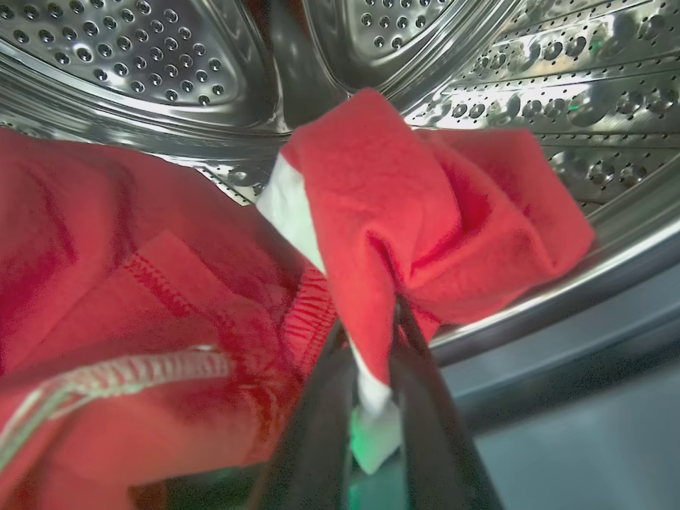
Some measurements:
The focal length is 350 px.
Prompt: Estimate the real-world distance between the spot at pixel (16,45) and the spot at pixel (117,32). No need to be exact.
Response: About 8 cm apart.

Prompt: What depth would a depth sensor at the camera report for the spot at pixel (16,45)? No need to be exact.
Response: Depth: 28 cm.

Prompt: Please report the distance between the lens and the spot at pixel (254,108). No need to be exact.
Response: 34 cm from the camera.

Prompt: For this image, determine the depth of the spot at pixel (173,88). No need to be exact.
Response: 32 cm, roughly.

